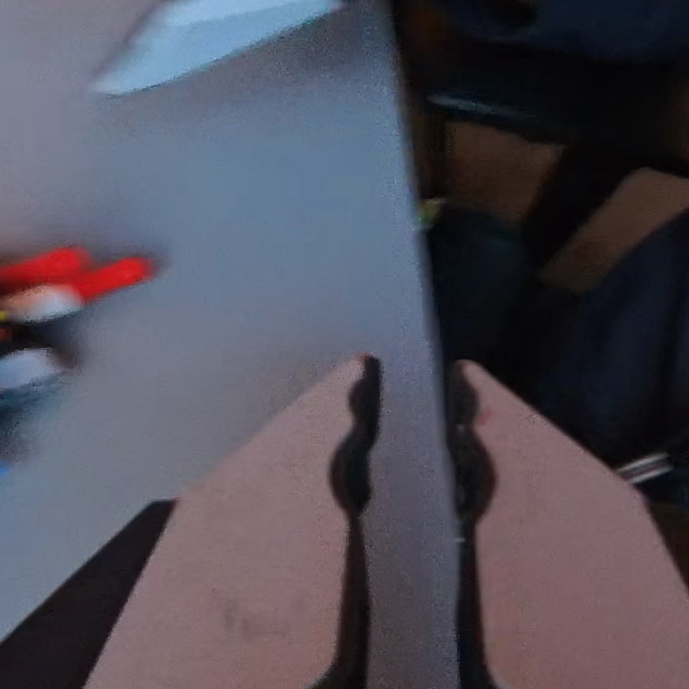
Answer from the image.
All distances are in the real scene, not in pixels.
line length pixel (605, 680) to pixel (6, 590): 6.0 inches
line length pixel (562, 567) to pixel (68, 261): 6.3 inches
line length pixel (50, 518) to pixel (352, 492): 4.4 inches
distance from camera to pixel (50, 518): 7.2 inches
